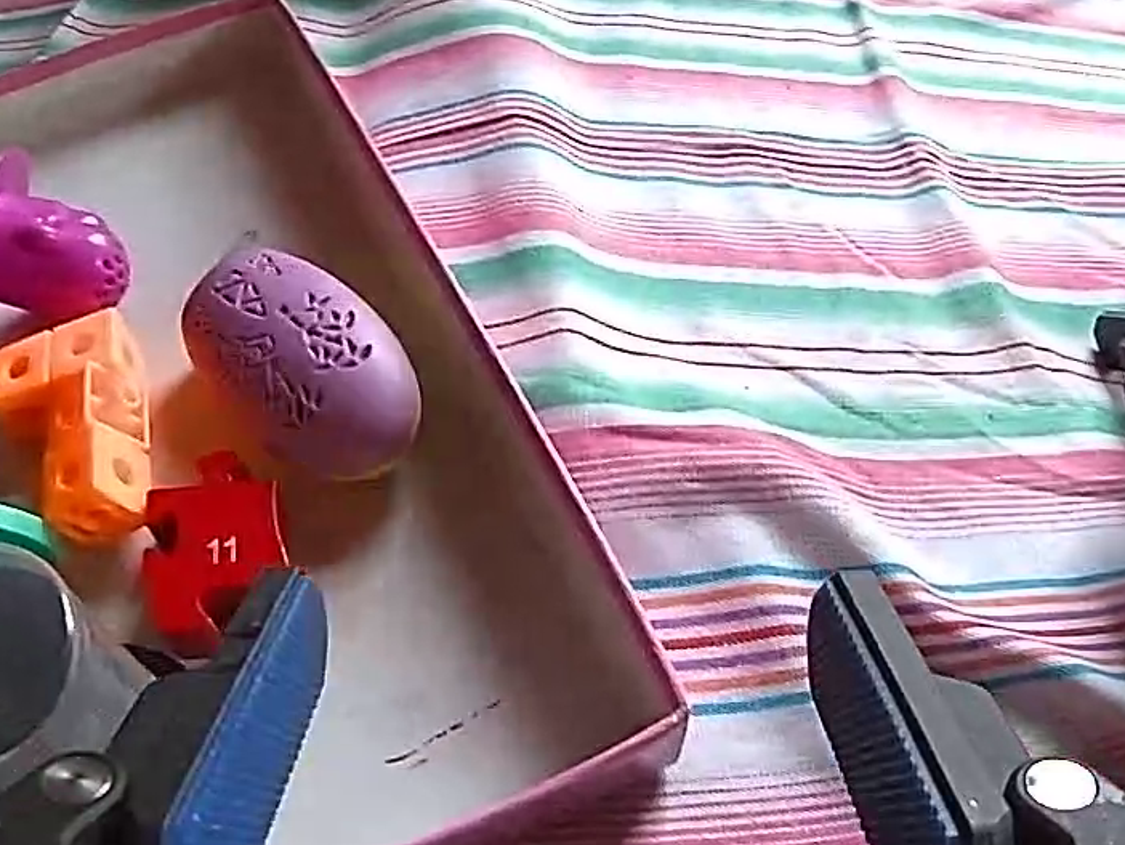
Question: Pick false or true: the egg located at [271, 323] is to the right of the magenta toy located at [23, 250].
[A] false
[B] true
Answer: B

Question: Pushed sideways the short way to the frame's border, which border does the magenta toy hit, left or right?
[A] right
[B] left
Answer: B

